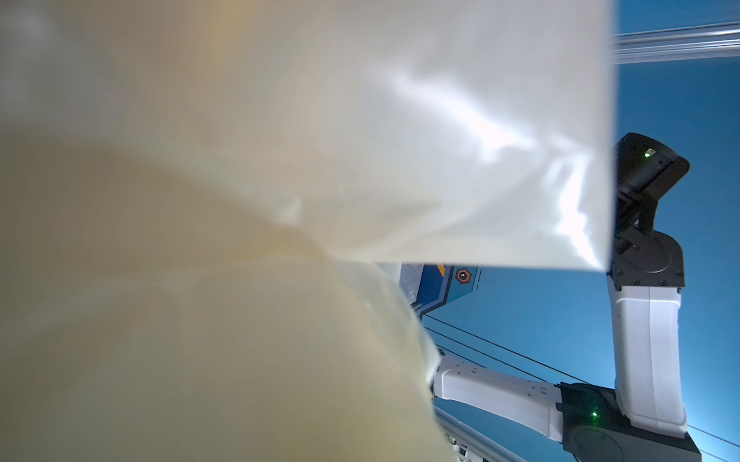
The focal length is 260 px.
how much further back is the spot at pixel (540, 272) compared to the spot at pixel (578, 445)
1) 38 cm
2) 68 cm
1
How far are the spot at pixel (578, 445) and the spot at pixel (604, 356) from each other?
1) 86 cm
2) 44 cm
2
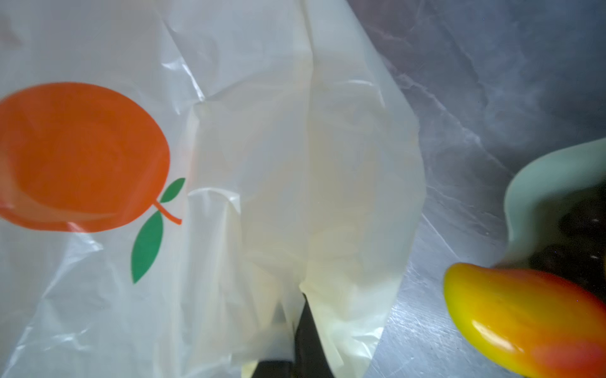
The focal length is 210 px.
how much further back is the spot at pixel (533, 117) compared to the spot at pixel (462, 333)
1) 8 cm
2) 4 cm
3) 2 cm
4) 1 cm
2
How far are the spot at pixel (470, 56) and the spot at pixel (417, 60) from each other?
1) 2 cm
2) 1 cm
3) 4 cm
3
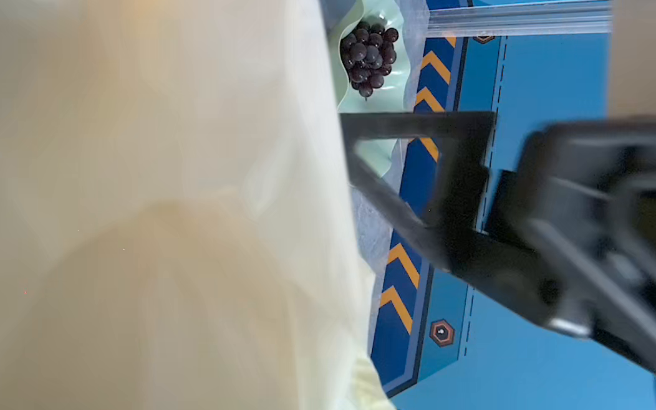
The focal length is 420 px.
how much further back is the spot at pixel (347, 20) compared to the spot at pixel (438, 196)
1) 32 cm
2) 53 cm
1
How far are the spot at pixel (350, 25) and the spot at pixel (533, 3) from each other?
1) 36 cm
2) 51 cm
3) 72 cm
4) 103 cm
2
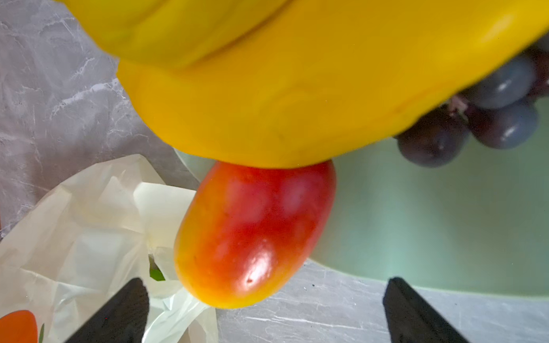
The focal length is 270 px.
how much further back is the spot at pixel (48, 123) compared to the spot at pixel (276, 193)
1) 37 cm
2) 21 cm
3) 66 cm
2
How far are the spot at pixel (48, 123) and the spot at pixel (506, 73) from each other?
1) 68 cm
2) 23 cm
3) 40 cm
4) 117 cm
3
